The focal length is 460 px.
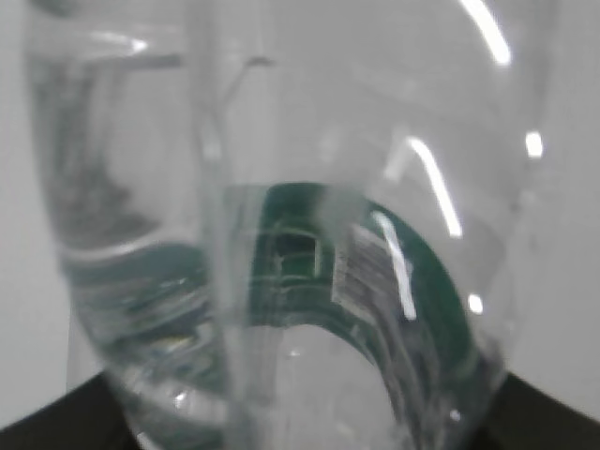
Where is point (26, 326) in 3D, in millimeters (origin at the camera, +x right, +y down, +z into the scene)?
(-207, 89, 349)

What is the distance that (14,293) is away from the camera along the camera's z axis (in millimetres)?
340

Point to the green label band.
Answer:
(394, 272)

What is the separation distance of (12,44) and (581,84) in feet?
1.319

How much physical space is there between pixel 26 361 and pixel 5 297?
0.053 metres

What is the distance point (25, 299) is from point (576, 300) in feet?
1.244

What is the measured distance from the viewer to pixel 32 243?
359 millimetres

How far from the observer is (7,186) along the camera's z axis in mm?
340

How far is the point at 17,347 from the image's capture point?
0.340 metres

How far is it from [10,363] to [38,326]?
0.108 ft

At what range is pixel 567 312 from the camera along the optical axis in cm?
27.6

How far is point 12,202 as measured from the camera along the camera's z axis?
1.130 feet

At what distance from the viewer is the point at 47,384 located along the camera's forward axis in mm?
358

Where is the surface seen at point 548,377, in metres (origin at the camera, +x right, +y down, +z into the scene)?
(0.145, 0.099, 0.272)

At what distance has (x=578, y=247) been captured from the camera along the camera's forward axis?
0.916 ft
